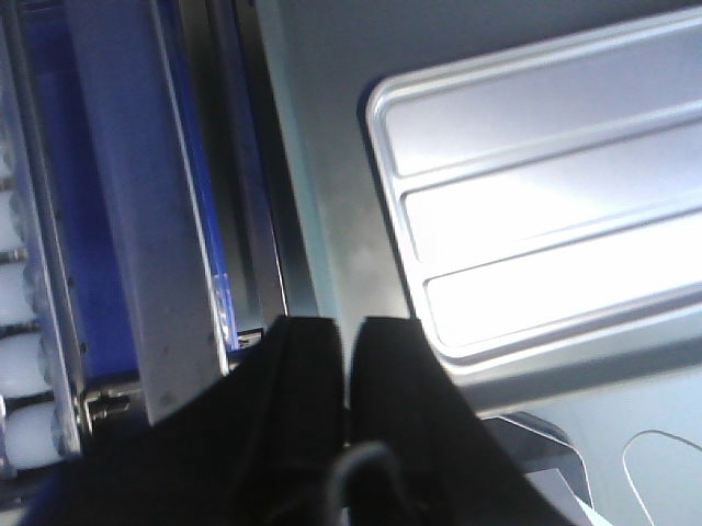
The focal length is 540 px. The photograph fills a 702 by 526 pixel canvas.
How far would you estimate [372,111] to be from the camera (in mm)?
239

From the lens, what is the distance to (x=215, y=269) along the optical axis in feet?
0.790

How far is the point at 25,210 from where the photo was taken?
0.236 meters

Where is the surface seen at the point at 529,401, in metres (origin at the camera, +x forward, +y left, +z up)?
(0.233, -0.082, -0.070)

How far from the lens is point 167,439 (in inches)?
2.60

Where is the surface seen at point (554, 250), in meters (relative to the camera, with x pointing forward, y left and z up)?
(0.242, -0.097, -0.005)

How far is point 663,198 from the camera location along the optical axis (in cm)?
24.0

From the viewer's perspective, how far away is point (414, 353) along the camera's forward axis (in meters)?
0.094

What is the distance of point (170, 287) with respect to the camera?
0.235m

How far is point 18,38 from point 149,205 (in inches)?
3.54

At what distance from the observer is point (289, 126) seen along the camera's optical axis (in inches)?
9.22

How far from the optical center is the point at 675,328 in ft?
0.780

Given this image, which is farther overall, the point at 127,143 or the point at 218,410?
the point at 127,143

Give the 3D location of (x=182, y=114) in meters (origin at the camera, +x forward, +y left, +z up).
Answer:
(0.231, 0.065, 0.053)

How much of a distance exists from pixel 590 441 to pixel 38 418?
3.280 feet

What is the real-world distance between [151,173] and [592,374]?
0.206 m

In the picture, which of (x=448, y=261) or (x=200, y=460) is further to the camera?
(x=448, y=261)

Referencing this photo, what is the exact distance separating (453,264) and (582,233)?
0.058 metres

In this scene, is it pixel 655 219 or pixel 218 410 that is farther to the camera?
pixel 655 219

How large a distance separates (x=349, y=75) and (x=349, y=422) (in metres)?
0.191

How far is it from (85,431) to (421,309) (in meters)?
0.161
